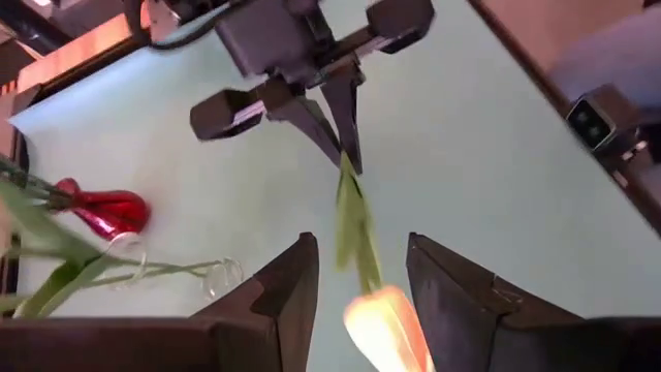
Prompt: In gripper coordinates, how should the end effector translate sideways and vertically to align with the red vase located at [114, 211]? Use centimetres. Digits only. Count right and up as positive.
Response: (-28.1, -11.0)

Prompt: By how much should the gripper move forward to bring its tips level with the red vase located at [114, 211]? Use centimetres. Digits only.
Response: 27.7

